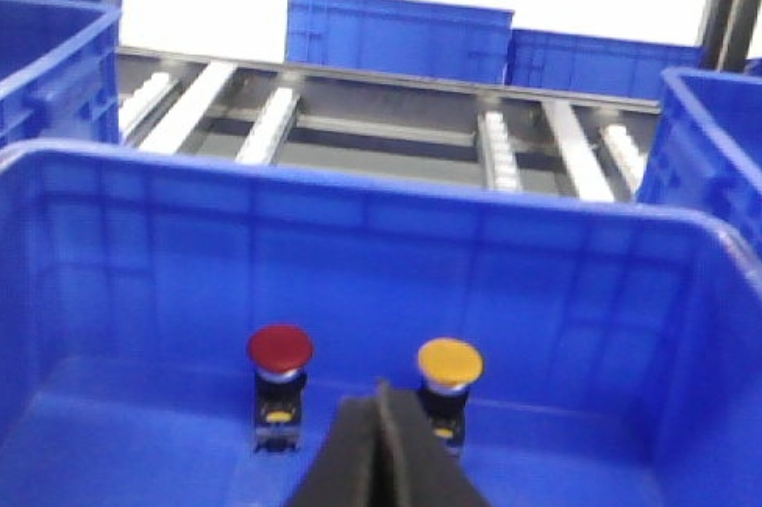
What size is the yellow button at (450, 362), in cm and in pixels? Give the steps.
True span: about 3.6 cm
Edge pixels: (419, 362), (483, 362)
Span in pixels = 483 - 419 = 64 px
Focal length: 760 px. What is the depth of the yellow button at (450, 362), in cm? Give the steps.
Distance from the camera = focal length * true span / span in pixels = 760 * 3.6 / 64 = 42.8 cm
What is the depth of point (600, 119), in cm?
100.2
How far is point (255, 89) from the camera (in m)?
1.012
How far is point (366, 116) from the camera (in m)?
1.041
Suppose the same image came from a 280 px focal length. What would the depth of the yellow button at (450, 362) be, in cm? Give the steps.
Distance from the camera = focal length * true span / span in pixels = 280 * 3.6 / 64 = 15.8 cm
